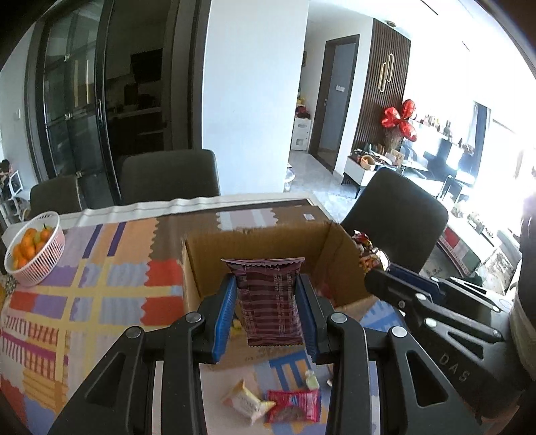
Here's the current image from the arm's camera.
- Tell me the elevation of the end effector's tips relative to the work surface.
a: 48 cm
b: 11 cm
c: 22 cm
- c
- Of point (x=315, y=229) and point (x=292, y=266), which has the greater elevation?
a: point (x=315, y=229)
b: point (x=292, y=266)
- b
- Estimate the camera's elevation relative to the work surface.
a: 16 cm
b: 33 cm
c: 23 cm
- b
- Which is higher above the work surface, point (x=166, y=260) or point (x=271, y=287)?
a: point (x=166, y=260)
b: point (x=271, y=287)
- b
